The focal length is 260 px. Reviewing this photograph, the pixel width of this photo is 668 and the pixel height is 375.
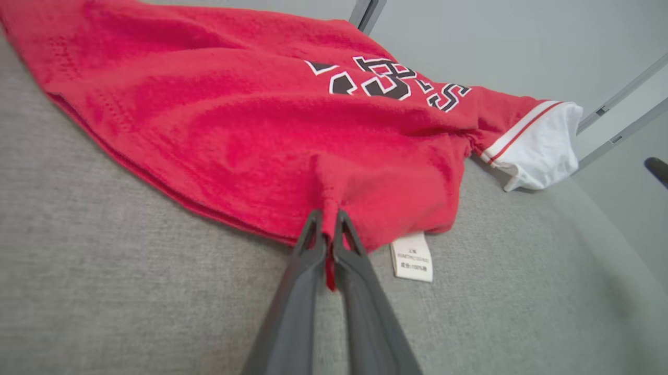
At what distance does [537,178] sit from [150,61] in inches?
13.64

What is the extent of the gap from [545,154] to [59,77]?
0.381 meters

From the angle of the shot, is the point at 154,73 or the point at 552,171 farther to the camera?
the point at 552,171

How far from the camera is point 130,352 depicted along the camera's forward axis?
7.6 centimetres

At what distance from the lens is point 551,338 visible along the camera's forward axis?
17.2 cm

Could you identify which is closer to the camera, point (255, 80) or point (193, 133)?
point (193, 133)

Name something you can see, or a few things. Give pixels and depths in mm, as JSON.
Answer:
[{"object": "garment", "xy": [271, 130], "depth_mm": 150}]

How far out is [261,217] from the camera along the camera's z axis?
0.118 m

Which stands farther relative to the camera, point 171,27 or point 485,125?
point 485,125

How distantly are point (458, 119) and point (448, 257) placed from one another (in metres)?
0.139

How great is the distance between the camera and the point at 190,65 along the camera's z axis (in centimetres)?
14.1

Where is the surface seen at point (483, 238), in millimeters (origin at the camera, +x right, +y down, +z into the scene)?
(114, 30, 193)

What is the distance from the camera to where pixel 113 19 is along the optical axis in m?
0.131

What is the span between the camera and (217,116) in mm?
134

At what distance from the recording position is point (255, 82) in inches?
6.34

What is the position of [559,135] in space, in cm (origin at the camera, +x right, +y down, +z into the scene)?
(24.4, -7.1, 26.7)

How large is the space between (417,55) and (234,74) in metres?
0.685

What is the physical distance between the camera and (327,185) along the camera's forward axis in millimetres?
123
